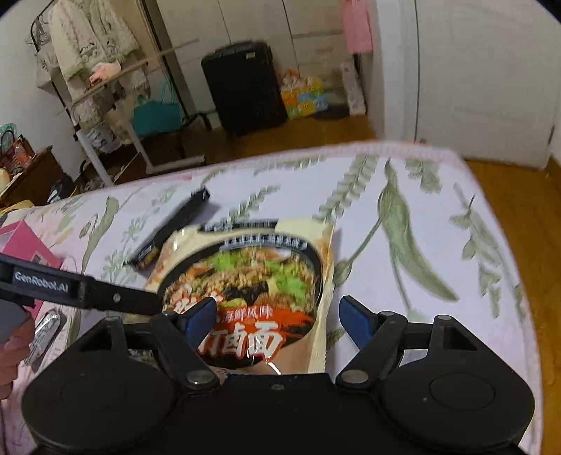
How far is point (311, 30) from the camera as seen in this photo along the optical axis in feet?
3.647

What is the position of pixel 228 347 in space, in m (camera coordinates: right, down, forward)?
(-0.029, 0.060, 0.141)

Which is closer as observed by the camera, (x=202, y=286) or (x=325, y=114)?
(x=202, y=286)

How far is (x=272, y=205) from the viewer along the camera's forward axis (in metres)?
0.286

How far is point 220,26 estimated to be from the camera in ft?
3.555

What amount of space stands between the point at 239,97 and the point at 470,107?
1153 mm

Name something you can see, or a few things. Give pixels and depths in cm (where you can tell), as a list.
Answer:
- black suitcase (242, 88): 122.1 cm
- small silver packet (45, 329)
- clothes rack (101, 88): 65.4 cm
- pink box (24, 245)

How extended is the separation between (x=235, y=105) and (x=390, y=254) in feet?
4.526

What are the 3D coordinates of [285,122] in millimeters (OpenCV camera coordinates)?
(46, -716, 1444)

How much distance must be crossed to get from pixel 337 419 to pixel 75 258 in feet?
1.430

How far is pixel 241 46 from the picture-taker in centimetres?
105.4

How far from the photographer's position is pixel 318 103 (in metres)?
1.398

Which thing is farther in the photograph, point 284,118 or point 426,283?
point 284,118

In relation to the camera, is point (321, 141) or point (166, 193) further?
point (321, 141)

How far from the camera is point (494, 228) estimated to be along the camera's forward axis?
22.3 centimetres

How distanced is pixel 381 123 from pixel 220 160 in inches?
32.17

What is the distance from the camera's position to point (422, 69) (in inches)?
28.22

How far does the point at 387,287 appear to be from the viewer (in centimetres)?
18.8
